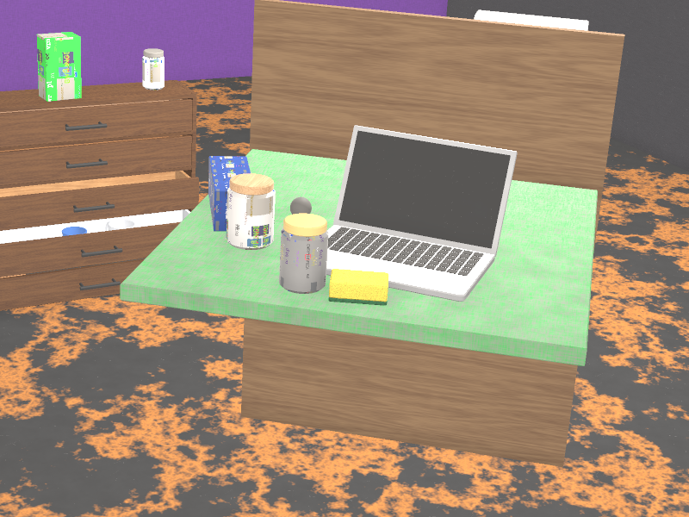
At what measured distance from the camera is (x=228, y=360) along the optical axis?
324.4 centimetres

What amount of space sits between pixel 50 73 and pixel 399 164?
1475mm

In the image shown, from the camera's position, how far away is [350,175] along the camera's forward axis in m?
2.276

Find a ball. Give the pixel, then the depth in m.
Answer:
(301,206), 2.304 m

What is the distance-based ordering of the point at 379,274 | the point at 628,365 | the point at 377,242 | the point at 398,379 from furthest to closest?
the point at 628,365 → the point at 398,379 → the point at 377,242 → the point at 379,274

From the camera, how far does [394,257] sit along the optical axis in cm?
214.4

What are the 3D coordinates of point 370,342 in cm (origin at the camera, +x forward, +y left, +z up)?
(284.0, -5.9, -18.8)

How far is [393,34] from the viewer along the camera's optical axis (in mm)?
2580

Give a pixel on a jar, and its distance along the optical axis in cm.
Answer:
[251, 211], 213.8 cm

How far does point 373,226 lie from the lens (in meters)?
2.253

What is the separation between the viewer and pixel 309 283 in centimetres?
199.9

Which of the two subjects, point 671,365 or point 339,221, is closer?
point 339,221

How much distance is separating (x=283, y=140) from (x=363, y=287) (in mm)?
808

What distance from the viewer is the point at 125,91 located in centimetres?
355.0

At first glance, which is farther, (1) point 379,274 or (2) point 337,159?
(2) point 337,159

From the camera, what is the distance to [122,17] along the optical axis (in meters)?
5.614

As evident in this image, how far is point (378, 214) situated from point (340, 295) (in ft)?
1.016

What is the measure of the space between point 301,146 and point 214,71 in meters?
3.311

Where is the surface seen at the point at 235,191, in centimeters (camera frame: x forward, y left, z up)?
(213.8, 18.4, 11.3)
